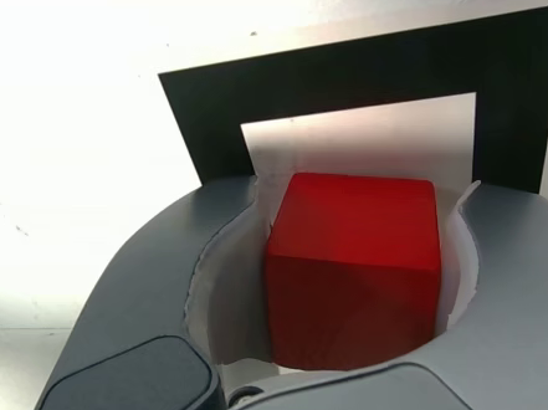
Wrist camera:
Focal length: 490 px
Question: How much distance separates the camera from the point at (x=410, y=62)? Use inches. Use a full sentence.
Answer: Along the camera's viewing axis, the point at (x=410, y=62) is 4.7 inches out.

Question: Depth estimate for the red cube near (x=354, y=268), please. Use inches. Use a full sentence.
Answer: The estimated depth of the red cube near (x=354, y=268) from the camera is 4.2 inches.

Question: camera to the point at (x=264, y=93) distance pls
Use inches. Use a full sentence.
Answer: In camera coordinates, the point at (x=264, y=93) has a depth of 5.1 inches.

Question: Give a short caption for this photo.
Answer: Red cube between grey gripper fingers

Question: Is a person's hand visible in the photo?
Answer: No, none is visible.

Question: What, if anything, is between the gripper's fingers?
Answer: A plain red cube is between the gripper's fingers.

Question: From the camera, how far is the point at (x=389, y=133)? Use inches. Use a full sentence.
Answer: The z-distance from the camera to the point at (x=389, y=133) is 5.2 inches.

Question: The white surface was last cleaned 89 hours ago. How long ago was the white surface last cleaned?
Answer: It was last cleaned 89 hours ago.

